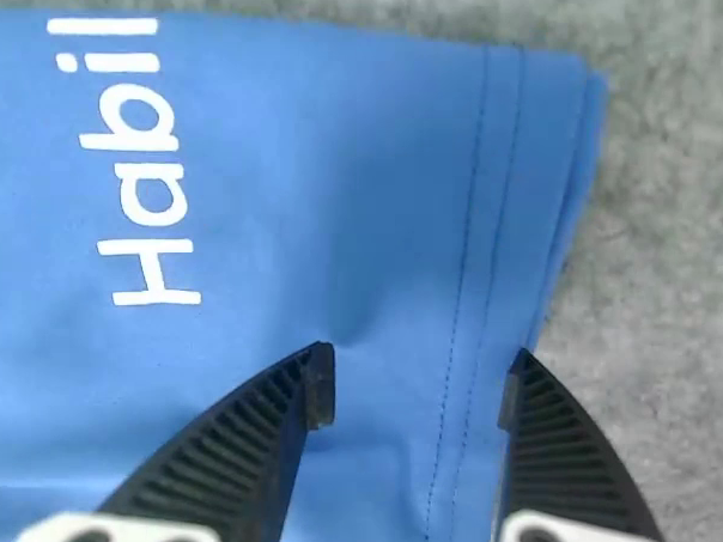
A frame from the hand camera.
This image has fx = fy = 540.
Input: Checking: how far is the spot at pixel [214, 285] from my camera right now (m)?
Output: The depth is 0.118 meters.
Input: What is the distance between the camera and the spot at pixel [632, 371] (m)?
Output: The camera is 0.137 meters from the spot at pixel [632, 371].
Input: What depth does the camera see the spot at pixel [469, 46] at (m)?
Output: It's roughly 0.096 meters from the lens.
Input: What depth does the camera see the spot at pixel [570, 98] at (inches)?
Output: About 3.9 inches from the camera.
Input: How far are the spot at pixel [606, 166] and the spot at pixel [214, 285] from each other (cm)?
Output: They're about 8.9 centimeters apart.
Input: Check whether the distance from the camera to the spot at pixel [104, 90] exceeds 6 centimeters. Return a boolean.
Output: true
